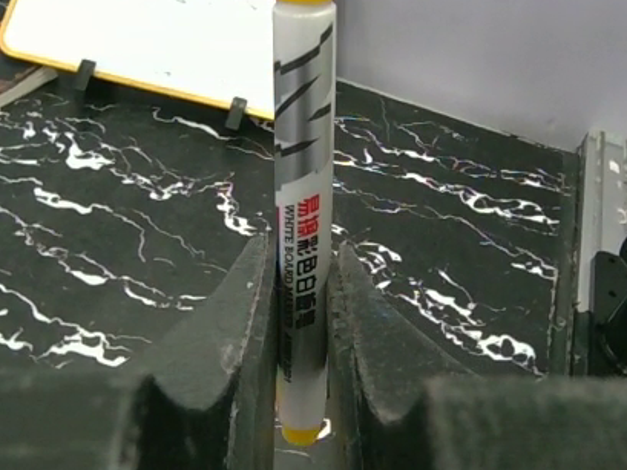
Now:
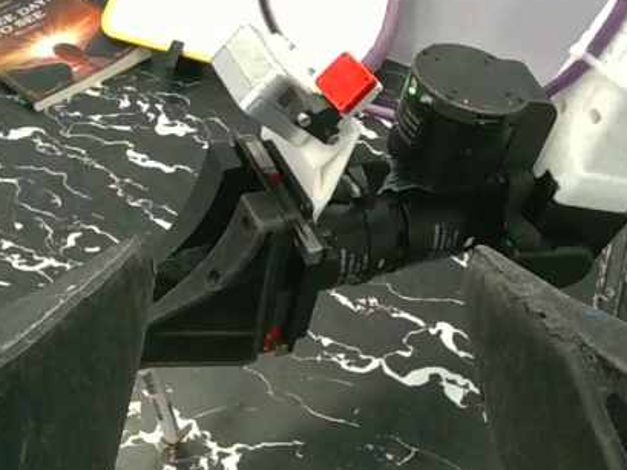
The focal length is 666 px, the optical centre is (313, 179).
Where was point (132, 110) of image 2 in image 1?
[38, 141]
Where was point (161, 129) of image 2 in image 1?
[73, 162]
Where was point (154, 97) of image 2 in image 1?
[63, 124]
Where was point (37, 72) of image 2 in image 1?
out of view
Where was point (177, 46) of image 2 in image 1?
[87, 66]
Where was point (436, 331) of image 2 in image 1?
hidden
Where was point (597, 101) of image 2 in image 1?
moved
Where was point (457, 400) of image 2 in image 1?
hidden
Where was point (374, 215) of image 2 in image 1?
hidden
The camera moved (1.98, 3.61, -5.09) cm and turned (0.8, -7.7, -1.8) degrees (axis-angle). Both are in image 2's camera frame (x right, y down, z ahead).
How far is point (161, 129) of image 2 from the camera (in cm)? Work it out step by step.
Same point in image 1: (73, 162)
Lens distortion: small
Without the rotation = (73, 162) rotated by (-0.8, 7.7, 1.8) degrees = (171, 166)
Shift in y = 166 - 129 = 37 px
Pixels from centre = 166 - 179 = -13 px
Depth = (focal length * move down - pixels from centre * move ahead) / shift = (666 * 3.61 - (-13) * (-5.09)) / 37 = (2404.26 - 66.17) / 37 = 2338.09 / 37 = 63.2 cm
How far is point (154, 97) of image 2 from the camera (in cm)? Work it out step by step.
Same point in image 1: (63, 124)
Lens distortion: small
Without the rotation = (63, 124) rotated by (-0.8, 7.7, 1.8) degrees = (163, 129)
Shift in y = 129 - 97 = 32 px
Pixels from centre = 129 - 179 = -50 px
Depth = (focal length * move down - pixels from centre * move ahead) / shift = (666 * 3.61 - (-50) * (-5.09)) / 32 = (2404.26 - 254.5) / 32 = 2149.76 / 32 = 67.2 cm
